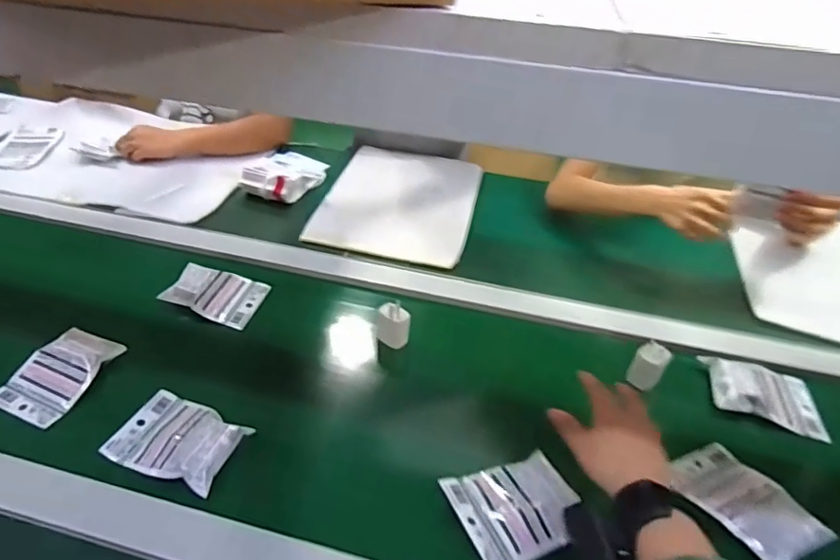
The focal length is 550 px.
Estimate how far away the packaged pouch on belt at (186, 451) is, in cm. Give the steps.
Edges: (99, 451), (255, 432)
Real size ≈ 17.0 cm
Size in the image = √((255 − 99)² + (451 − 432)²) = 157 px
Depth = focal length × real size ÷ size in the image = 550 × 17.0 ÷ 157 = 59.6 cm
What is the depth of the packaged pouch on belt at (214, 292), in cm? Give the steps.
Edges: (157, 299), (271, 287)
Real size ≈ 16.7 cm
Size in the image = √((271 − 157)² + (299 − 287)²) = 115 px
Depth = focal length × real size ÷ size in the image = 550 × 16.7 ÷ 115 = 79.9 cm
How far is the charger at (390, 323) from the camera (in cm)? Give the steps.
Edges: (392, 301), (392, 349)
Real size ≈ 6.5 cm
Size in the image = 349 − 301 = 48 px
Depth = focal length × real size ÷ size in the image = 550 × 6.5 ÷ 48 = 74.5 cm
